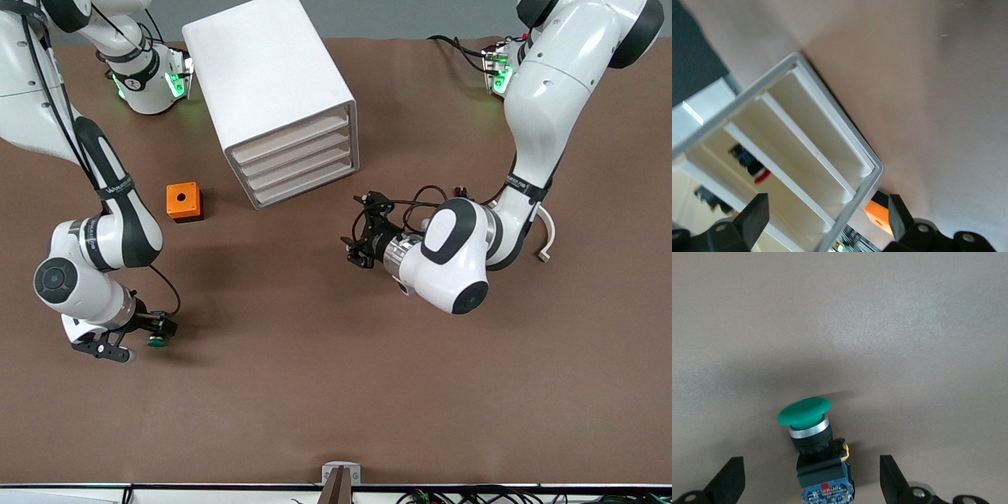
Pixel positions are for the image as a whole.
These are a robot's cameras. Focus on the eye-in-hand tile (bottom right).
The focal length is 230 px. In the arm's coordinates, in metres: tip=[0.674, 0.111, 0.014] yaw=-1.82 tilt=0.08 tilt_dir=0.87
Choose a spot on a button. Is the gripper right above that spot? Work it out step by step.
Button: at (817, 465)
Spot straight below the gripper: (812, 459)
Error right in the image ≈ 0.004 m
Error up in the image ≈ -0.004 m
Image right, in the arm's axes = (cos(yaw), sin(yaw)) = (cos(-1.82), sin(-1.82)) = (-0.247, -0.969)
Image up, in the arm's axes = (-sin(yaw), cos(yaw)) = (0.969, -0.247)
Move = error right * image right + error up * image up = 0.004 * (-0.247, -0.969) + (-0.004) * (0.969, -0.247) = (-0.005, -0.003) m
Goal = tip + move = (0.674, 0.111) + (-0.005, -0.003) = (0.669, 0.108) m
Distance to move = sqrt((-0.005)^2 + (-0.003)^2) = 0.006 m
Lined up (within 0.02 m)? 0.006 < 0.02, so yes
